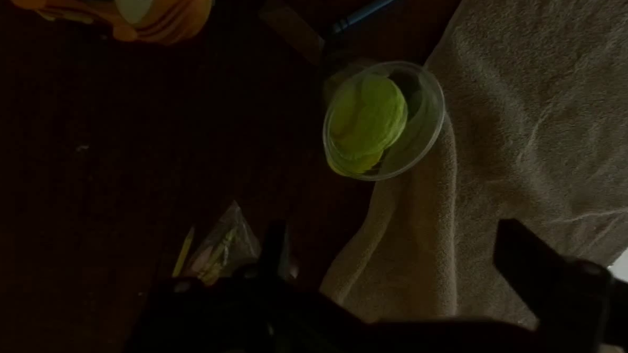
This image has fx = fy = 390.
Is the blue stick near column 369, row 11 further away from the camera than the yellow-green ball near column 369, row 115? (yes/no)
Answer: Yes.
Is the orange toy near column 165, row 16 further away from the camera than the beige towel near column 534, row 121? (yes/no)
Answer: No.
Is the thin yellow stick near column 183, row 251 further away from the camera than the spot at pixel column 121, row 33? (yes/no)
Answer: Yes.
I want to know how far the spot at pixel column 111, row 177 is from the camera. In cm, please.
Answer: Depth: 37.1 centimetres.
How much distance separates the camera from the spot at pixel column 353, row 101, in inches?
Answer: Close to 11.2 inches.
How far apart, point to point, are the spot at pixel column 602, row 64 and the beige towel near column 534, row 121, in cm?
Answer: About 9.3 centimetres, straight-line.
